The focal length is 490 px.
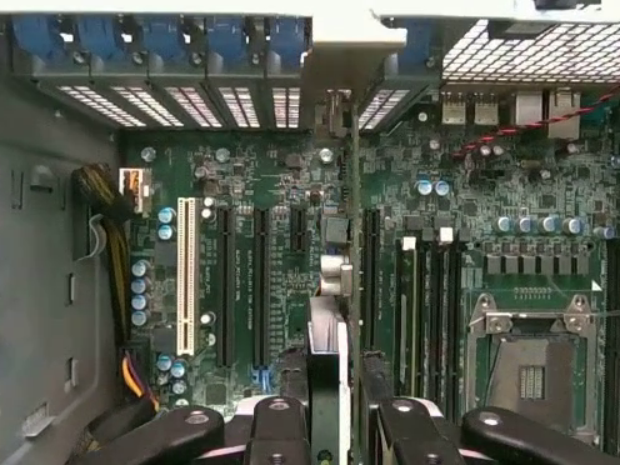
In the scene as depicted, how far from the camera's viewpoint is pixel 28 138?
0.589 ft

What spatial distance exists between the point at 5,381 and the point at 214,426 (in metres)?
0.113

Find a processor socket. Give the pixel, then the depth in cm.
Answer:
(529, 369), 28.6 cm

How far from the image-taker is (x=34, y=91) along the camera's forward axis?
0.600 feet

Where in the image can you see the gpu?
(335, 294)

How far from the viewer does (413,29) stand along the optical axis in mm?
155

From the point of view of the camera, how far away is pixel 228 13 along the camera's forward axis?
12.9cm

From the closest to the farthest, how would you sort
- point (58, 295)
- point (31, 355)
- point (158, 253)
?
point (31, 355), point (58, 295), point (158, 253)

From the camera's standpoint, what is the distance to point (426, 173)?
11.08 inches

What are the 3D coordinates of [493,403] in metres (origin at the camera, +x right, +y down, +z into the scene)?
(0.105, 0.098, 0.285)

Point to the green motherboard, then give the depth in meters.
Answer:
(491, 185), 0.283 meters

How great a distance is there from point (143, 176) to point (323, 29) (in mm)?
163

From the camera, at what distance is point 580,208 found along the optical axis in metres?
0.286

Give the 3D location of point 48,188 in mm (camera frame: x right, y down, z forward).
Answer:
(-107, -18, 198)

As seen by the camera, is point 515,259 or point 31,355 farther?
point 515,259

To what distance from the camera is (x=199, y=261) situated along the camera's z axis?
0.274 m

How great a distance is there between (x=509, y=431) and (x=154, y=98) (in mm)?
175

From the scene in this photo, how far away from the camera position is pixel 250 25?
16.4 centimetres

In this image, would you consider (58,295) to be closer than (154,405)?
Yes
